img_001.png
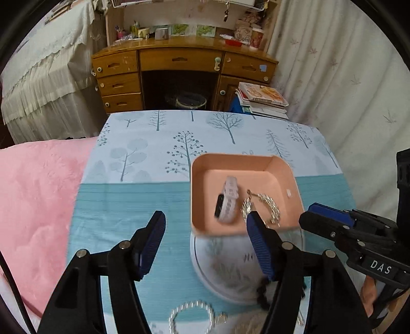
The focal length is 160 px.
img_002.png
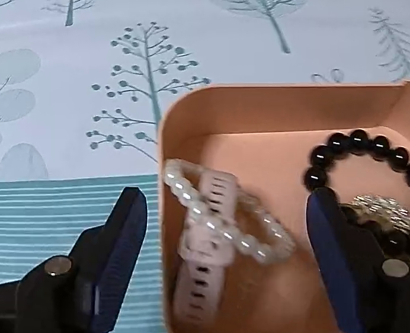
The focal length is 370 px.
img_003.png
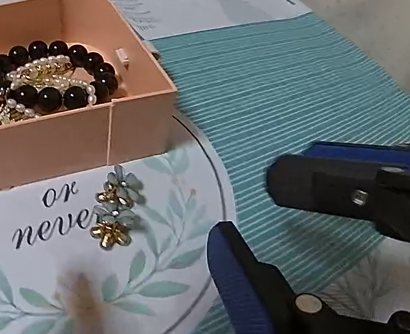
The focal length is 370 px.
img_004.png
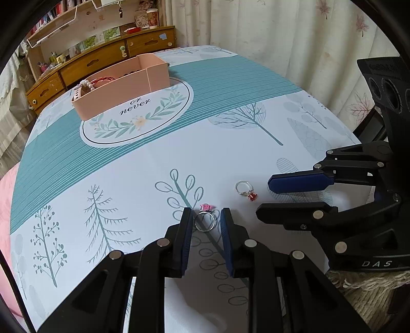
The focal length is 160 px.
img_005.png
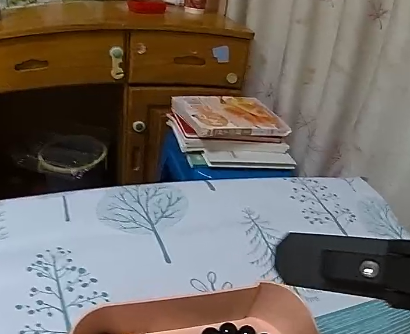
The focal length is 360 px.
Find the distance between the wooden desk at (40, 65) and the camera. 84.7 centimeters from the camera.
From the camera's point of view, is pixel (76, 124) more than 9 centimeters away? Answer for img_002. Yes.
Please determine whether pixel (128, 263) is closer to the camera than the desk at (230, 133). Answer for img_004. Yes.
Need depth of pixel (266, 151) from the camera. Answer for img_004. Somewhere near 16.9 centimeters.
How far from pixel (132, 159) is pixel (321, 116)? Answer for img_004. 31.7 centimeters or so.
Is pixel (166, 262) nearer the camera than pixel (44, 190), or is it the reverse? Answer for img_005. Closer: pixel (166, 262)
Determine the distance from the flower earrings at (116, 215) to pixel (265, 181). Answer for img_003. It's about 8.9 centimeters.
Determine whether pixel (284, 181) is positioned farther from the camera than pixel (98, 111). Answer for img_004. No.
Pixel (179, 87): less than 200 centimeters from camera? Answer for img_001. Yes.
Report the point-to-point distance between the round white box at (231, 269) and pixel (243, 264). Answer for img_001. They're about 2.1 centimeters apart.
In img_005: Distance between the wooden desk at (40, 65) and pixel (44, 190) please Roughly 48.6 centimeters.
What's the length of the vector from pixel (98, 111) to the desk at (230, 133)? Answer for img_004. It comes to 22.4 centimeters.
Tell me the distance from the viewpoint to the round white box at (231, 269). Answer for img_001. The round white box at (231, 269) sits about 20.0 centimeters away.
